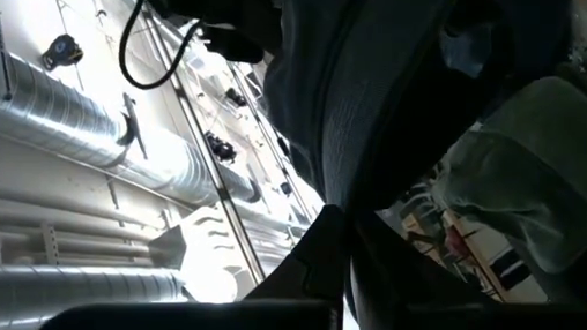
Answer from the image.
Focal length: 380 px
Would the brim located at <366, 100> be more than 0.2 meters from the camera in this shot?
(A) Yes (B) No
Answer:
(B)
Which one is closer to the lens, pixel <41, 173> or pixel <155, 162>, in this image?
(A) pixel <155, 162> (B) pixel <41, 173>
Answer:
(B)
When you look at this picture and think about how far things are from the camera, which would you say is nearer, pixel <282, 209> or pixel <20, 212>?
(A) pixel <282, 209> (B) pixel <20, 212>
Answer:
(B)
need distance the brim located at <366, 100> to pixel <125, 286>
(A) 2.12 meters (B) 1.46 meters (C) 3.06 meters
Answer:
(C)
